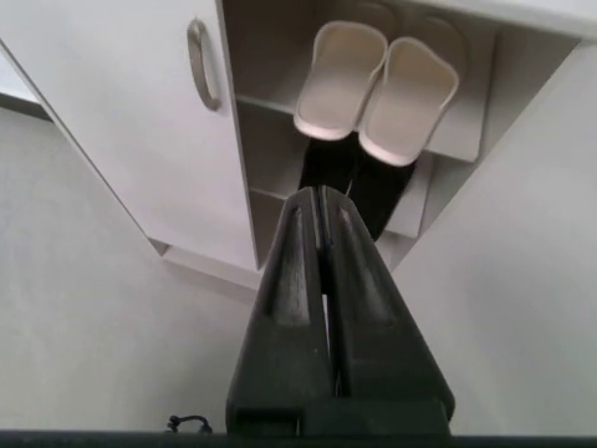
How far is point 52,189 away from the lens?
1.109 m

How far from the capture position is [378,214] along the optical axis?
673mm

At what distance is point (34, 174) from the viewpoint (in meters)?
1.126

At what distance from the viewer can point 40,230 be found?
41.81 inches

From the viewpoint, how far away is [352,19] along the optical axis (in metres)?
0.547

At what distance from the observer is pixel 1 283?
3.307 feet

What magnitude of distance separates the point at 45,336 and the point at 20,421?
189mm

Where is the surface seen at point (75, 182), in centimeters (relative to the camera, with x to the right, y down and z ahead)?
(-62.0, -11.6, 111.2)

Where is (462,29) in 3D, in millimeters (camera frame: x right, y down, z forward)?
(215, -256, 537)

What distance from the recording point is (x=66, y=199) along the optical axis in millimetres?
1096

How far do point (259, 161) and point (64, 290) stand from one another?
629 mm

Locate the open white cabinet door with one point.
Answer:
(565, 274)

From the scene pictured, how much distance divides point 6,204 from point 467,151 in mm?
1177

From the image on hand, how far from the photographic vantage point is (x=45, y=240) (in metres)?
1.050
